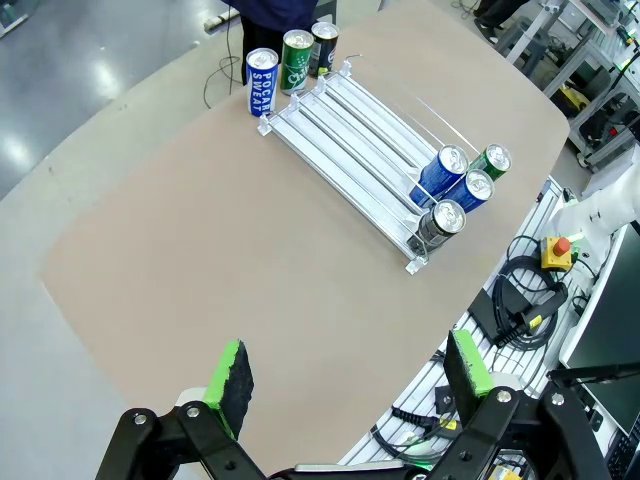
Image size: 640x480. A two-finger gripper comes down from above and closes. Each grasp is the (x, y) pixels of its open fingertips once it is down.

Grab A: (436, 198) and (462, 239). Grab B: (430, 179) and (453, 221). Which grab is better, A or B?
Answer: A

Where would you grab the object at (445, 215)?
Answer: [[421, 201], [455, 248]]

